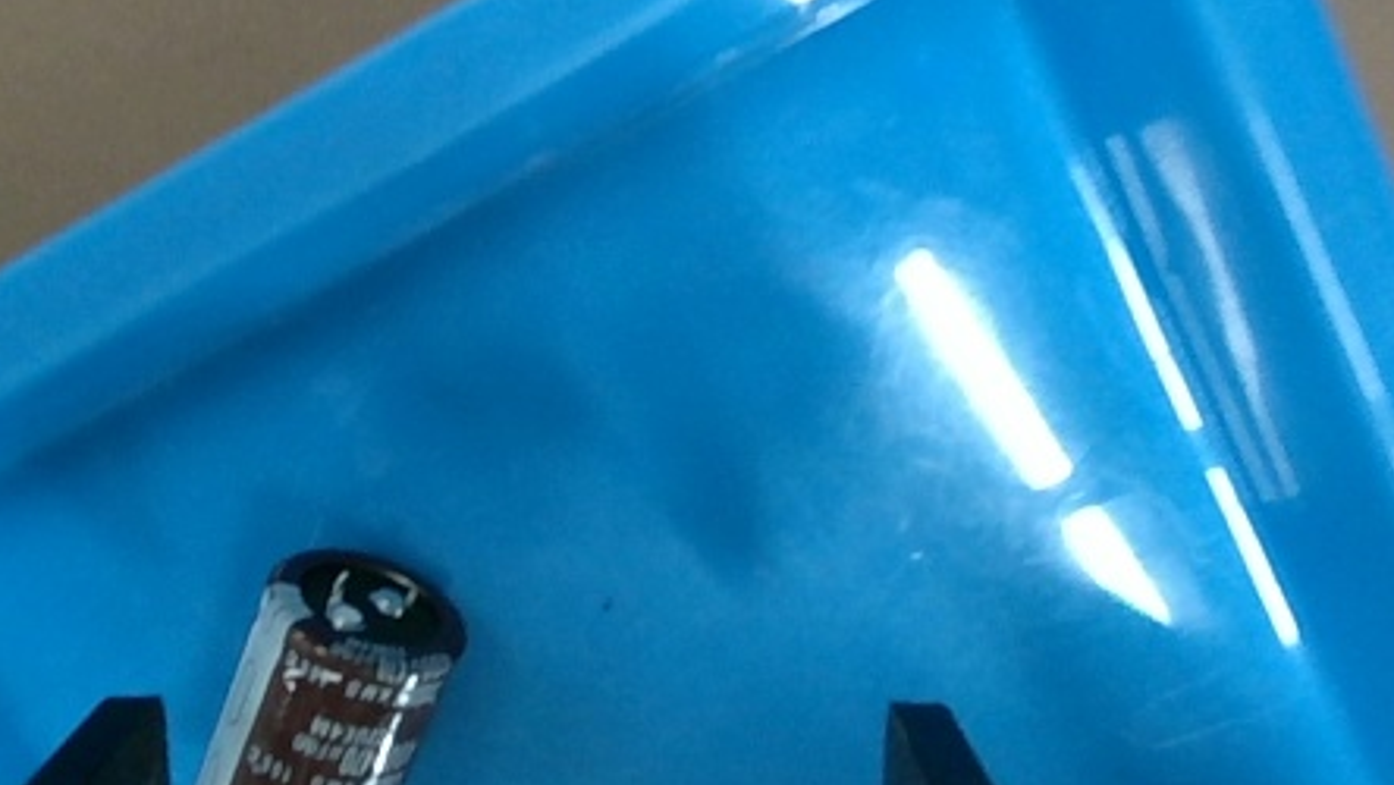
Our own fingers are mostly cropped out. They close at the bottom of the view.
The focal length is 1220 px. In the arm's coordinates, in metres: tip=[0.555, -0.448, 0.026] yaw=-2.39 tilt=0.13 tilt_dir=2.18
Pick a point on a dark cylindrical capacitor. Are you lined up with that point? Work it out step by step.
Dark cylindrical capacitor: pixel (353, 648)
Going straight down, the gripper lands at: (541, 660)
Gap right in the image ≈ -0.023 m
Gap up in the image ≈ 0.016 m
Image right, in the arm's axes = (cos(yaw), sin(yaw)) = (cos(-2.39), sin(-2.39)) = (-0.731, -0.683)
Image up, in the arm's axes = (-sin(yaw), cos(yaw)) = (0.683, -0.731)
Move = gap right × image right + gap up × image up = -0.023 × (-0.731, -0.683) + 0.016 × (0.683, -0.731) = (0.028, 0.004) m
New position = tip + move = (0.555, -0.448) + (0.028, 0.004) = (0.583, -0.444) m
Length of the move = √(0.028² + 0.004²) = 0.028 m
Lined up (within 0.02 m)? 0.028 ≥ 0.02, so no
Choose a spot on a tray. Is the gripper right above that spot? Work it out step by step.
Tray: pixel (868, 287)
Going straight down, the gripper lands at: (541, 660)
Gap right in the image ≈ 0.050 m
Gap up in the image ≈ 0.060 m
Image right, in the arm's axes = (cos(yaw), sin(yaw)) = (cos(-2.39), sin(-2.39)) = (-0.731, -0.683)
Image up, in the arm's axes = (-sin(yaw), cos(yaw)) = (0.683, -0.731)
Move = gap right × image right + gap up × image up = 0.050 × (-0.731, -0.683) + 0.060 × (0.683, -0.731) = (0.004, -0.078) m
New position = tip + move = (0.555, -0.448) + (0.004, -0.078) = (0.559, -0.526) m
Length of the move = √(0.004² + (-0.078)²) = 0.078 m
Lined up (within 0.02 m)? 0.078 ≥ 0.02, so no
